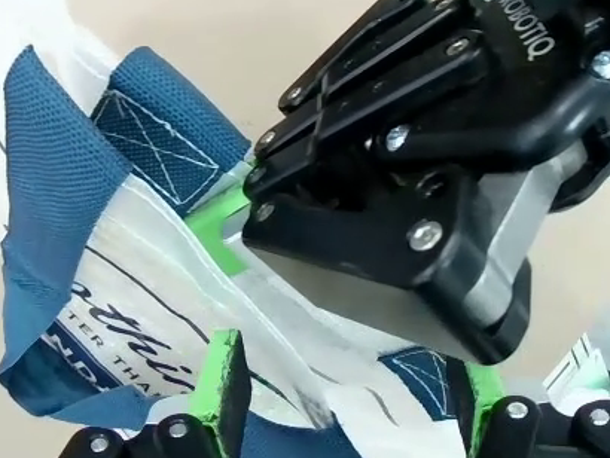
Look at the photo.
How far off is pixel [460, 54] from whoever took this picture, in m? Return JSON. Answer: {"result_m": 0.092}
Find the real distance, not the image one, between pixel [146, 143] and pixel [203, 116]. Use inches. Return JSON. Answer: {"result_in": 0.6}
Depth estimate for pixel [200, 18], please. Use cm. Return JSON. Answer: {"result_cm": 41.4}
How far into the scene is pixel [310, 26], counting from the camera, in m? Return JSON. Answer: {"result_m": 0.456}
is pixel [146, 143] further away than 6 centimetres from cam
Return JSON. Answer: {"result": true}
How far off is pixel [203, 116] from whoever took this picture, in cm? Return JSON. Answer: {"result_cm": 12.1}
